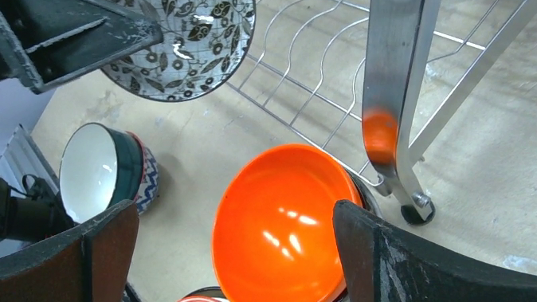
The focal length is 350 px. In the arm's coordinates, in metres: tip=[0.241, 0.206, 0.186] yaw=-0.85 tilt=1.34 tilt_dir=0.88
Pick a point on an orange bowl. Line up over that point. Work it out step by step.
Orange bowl: pixel (278, 270)
Spot straight below the gripper: (323, 241)
Offset right in the picture: about -0.032 m
Offset up in the picture: about -0.017 m
Picture right, in the arm's axes = (cos(yaw), sin(yaw)) = (cos(-0.85), sin(-0.85)) = (0.660, -0.751)
Picture up, in the arm's axes = (-sin(yaw), cos(yaw)) = (0.751, 0.660)
Move = offset right * picture right + offset up * picture up = -0.032 * (0.660, -0.751) + (-0.017) * (0.751, 0.660) = (-0.034, 0.013) m
Target = tip + move = (0.241, 0.206) + (-0.034, 0.013) = (0.207, 0.219) m
Distance to move = sqrt((-0.034)^2 + 0.013^2) = 0.036 m
Already lined up (within 0.02 m)? 0.036 >= 0.02, so no
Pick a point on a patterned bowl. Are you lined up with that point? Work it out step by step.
Patterned bowl: pixel (201, 5)
Spot straight below the gripper: (323, 241)
Offset right in the picture: about -0.038 m
Offset up in the picture: about 0.152 m
Picture right, in the arm's axes = (cos(yaw), sin(yaw)) = (cos(-0.85), sin(-0.85)) = (0.660, -0.751)
Picture up, in the arm's axes = (-sin(yaw), cos(yaw)) = (0.751, 0.660)
Move = offset right * picture right + offset up * picture up = -0.038 * (0.660, -0.751) + 0.152 * (0.751, 0.660) = (0.089, 0.129) m
Target = tip + move = (0.241, 0.206) + (0.089, 0.129) = (0.330, 0.335) m
Distance to move = sqrt(0.089^2 + 0.129^2) = 0.157 m
Lined up (within 0.02 m)? 0.157 >= 0.02, so no
